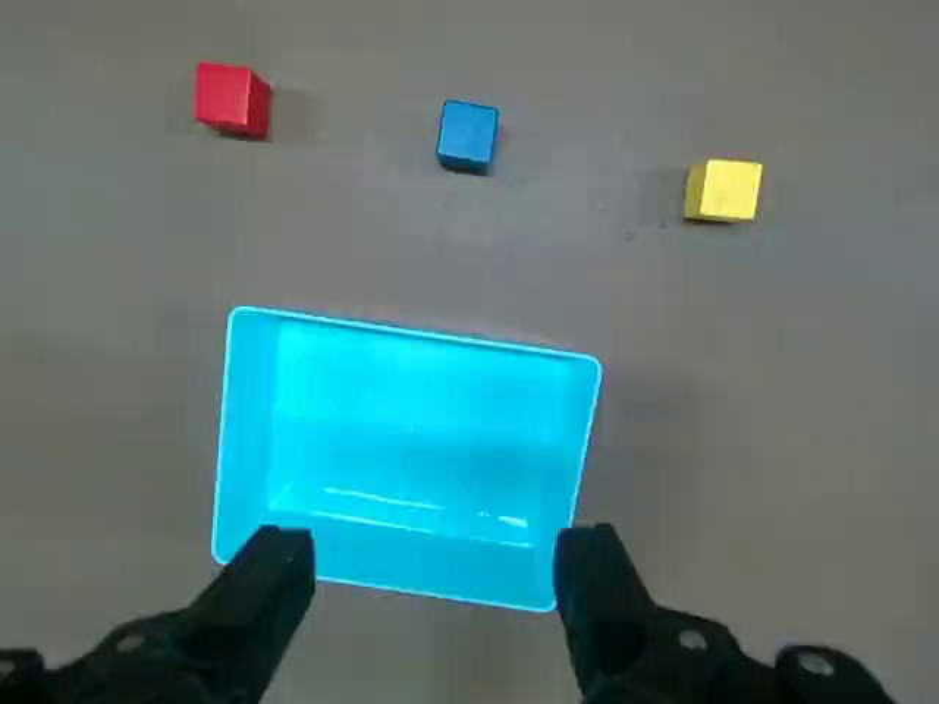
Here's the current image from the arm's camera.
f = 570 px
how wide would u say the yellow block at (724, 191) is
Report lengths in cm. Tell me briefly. From the image, the width of the yellow block at (724, 191) is estimated at 6.4cm.
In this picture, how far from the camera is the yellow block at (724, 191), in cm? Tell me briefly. The z-distance from the camera to the yellow block at (724, 191) is 50.2cm.
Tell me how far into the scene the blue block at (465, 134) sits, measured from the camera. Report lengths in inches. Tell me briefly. Measured from the camera, the blue block at (465, 134) is 19.6in away.
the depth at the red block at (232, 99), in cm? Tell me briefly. The depth of the red block at (232, 99) is 50.1cm.
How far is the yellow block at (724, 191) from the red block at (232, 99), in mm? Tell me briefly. The yellow block at (724, 191) and the red block at (232, 99) sit about 445mm from each other.
